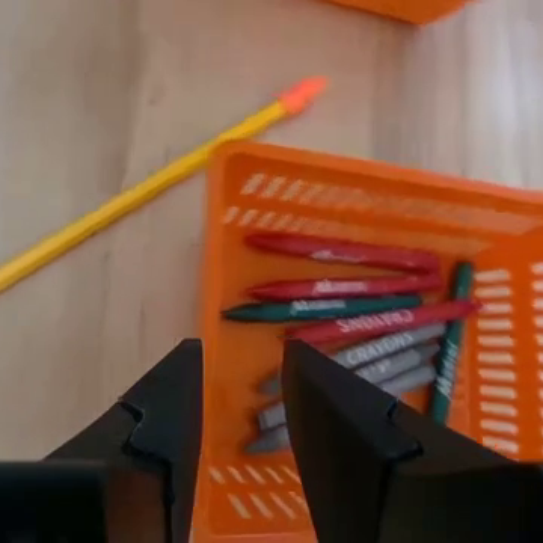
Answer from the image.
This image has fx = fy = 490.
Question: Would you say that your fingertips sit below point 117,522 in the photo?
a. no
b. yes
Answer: a.

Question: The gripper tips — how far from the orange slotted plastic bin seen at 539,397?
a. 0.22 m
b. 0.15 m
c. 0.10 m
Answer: b.

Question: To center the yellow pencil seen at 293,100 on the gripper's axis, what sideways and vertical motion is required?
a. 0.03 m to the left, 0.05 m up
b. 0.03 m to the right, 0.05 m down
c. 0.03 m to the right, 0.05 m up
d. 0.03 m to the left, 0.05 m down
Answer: c.

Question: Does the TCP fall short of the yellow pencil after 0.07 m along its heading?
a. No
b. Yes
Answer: b.

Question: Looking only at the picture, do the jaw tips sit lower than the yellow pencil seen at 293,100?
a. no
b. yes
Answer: b.

